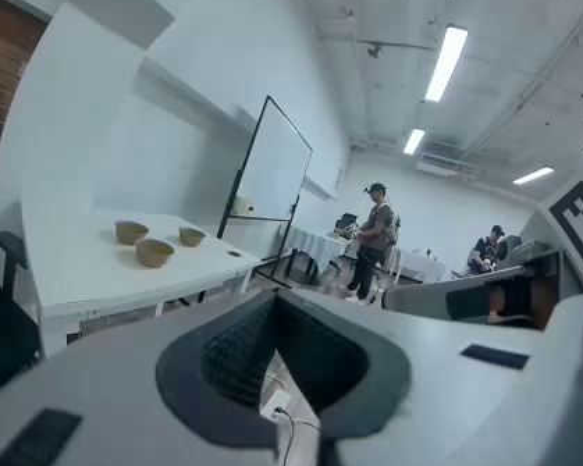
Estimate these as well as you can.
Operator: is the whiteboard further away than 80 inches from cam
True or false? Don't guess: give "unknown" if it isn't shown.
Robot: False.
Operator: what depth is pixel (173, 96) at
Round it.
Robot: 35 inches.
Operator: Looking at this photo, what's the depth of pixel (380, 70)? Round it.
Robot: 89 inches.
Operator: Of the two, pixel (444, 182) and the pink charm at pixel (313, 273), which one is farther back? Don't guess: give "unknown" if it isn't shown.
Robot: unknown
